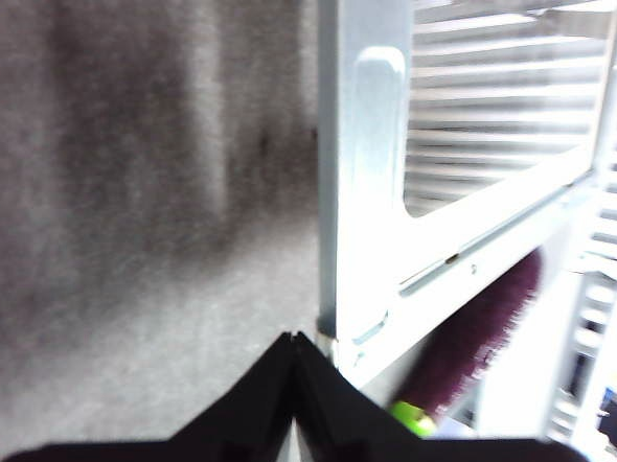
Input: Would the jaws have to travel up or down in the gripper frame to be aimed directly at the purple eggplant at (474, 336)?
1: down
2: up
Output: 1
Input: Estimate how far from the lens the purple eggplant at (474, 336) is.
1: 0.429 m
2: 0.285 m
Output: 2
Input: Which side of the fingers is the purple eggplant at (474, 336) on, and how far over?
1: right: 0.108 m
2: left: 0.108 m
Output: 1
